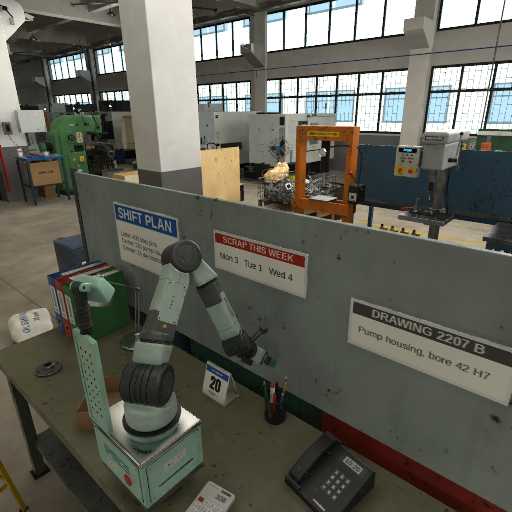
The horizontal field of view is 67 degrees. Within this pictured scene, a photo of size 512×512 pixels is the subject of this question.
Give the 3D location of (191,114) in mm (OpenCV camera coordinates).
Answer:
(-790, -1733, 4704)

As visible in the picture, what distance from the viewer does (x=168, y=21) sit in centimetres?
419.7

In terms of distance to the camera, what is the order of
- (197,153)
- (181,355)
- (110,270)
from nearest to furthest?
(181,355) < (110,270) < (197,153)

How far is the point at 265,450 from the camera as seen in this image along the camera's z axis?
1304mm

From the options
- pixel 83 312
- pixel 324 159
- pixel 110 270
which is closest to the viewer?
pixel 83 312

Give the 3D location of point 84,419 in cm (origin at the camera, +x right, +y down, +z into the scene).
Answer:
(-61.4, 58.6, 137.6)

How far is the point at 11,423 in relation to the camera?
246.3 cm

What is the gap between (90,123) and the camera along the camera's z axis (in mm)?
9309

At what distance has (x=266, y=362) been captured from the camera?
4.317 feet

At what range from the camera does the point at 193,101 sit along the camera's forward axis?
4.683m

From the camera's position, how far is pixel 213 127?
11.777 metres

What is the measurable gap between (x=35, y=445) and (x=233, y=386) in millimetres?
1288

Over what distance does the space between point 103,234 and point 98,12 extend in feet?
53.151

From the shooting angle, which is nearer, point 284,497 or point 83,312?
point 83,312

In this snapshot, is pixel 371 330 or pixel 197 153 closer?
pixel 371 330

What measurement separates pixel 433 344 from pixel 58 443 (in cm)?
196.3

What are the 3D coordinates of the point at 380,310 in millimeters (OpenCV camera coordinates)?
(359, 157, 1107)

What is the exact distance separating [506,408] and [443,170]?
10.221ft

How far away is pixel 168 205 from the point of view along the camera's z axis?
1.652 metres

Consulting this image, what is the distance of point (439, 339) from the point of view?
1.015m

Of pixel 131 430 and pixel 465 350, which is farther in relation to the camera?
pixel 131 430

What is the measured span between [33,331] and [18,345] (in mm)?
1647

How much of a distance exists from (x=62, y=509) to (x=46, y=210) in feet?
23.436
